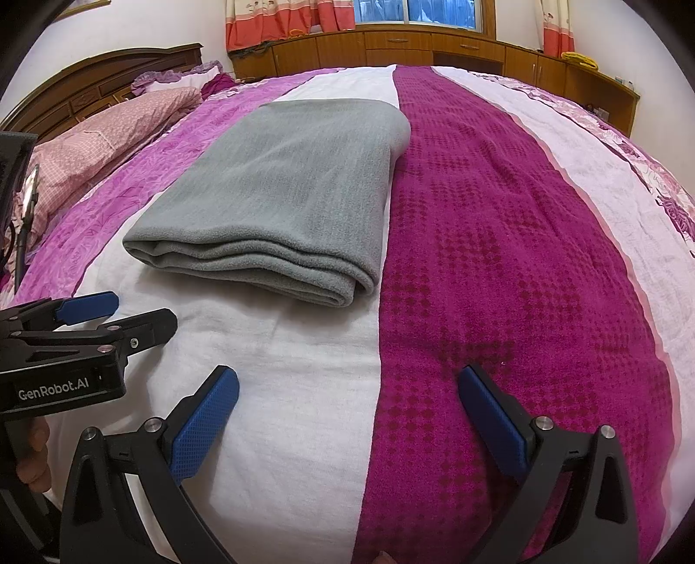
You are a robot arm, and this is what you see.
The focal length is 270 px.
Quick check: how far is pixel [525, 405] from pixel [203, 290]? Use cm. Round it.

About 16 centimeters apart.

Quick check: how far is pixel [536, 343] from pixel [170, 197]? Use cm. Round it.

About 23 centimeters apart.

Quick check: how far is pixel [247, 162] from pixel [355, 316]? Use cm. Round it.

About 14 centimeters apart.

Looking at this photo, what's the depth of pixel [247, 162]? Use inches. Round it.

Maybe 7 inches.

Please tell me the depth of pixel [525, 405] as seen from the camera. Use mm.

79 millimeters.

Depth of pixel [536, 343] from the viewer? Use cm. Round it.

Looks like 9 centimeters.

